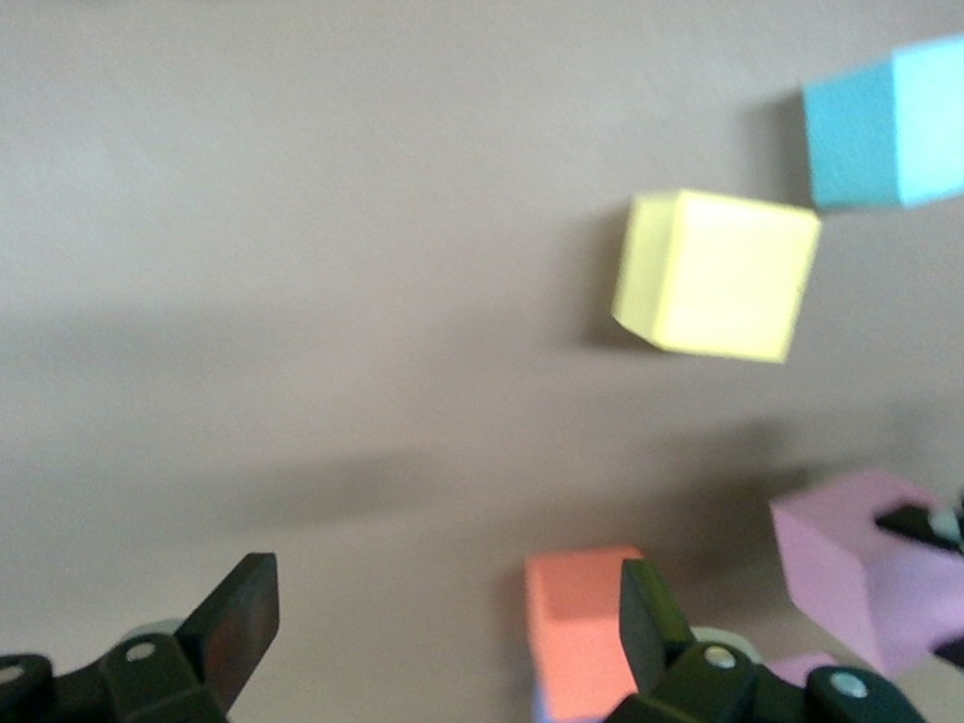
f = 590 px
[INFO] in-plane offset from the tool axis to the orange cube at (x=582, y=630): right: 5.6 centimeters and down: 7.5 centimeters
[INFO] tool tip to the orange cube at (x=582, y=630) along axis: 11.2 centimeters
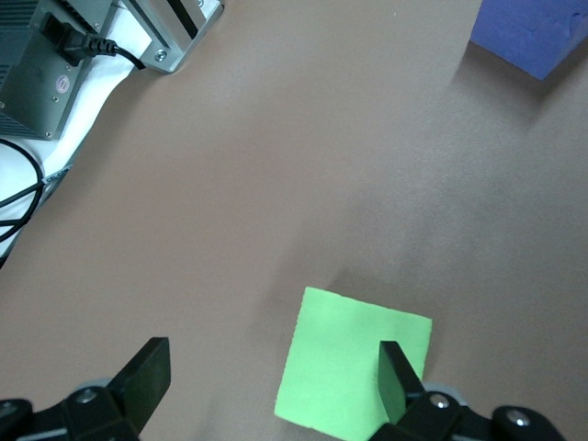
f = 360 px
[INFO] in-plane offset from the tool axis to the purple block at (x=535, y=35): right: 15.8 centimeters and up: 17.4 centimeters
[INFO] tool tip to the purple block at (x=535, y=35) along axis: 7.0 centimeters
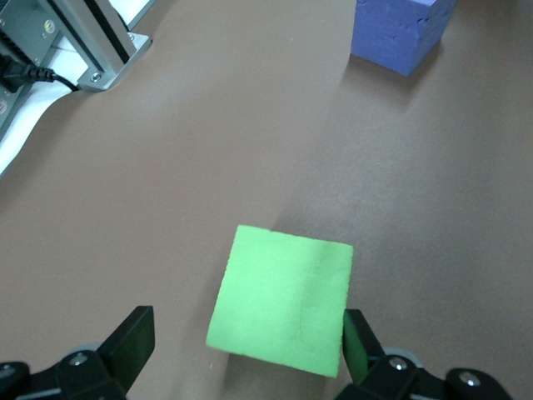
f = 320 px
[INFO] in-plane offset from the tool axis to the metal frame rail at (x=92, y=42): left: 15.2 centimeters and up: 19.8 centimeters
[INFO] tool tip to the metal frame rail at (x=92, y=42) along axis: 14.6 centimeters
